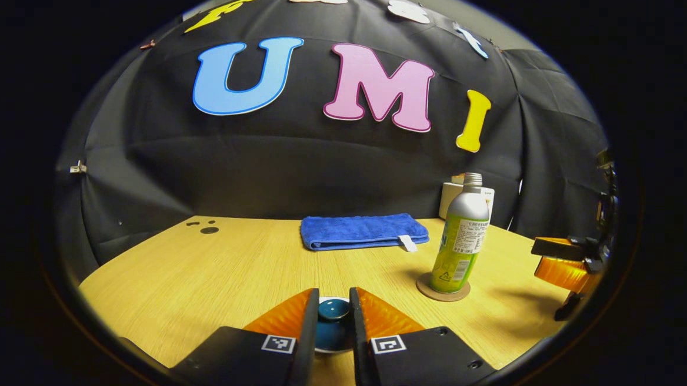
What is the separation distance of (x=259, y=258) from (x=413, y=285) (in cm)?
26.8

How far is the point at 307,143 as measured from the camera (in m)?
0.476

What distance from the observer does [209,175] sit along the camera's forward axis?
43.7cm

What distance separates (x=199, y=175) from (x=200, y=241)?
9.01 inches

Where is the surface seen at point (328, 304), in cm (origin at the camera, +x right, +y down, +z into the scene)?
(-1.0, 9.2, 11.4)

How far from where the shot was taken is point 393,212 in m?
0.585

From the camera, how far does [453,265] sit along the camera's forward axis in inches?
7.64

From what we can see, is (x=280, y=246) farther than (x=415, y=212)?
No

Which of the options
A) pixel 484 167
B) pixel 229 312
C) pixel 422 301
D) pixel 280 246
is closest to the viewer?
pixel 229 312

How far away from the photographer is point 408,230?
1.404 ft

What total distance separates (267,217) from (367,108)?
0.458 m

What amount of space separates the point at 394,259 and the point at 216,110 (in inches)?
23.56

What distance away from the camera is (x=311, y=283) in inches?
9.28

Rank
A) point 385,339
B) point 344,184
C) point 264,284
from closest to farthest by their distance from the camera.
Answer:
point 385,339 < point 264,284 < point 344,184

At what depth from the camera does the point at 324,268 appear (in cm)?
28.4

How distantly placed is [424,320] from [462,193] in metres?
0.181

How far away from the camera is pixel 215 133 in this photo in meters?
0.408

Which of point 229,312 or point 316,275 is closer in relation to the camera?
point 229,312

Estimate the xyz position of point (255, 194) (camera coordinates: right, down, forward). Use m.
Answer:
(-0.246, 0.002, 0.486)

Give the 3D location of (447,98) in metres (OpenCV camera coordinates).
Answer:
(0.362, -0.381, 0.504)

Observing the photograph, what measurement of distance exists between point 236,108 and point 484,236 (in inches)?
23.70

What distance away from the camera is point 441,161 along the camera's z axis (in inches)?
22.31

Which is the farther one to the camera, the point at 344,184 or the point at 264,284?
the point at 344,184
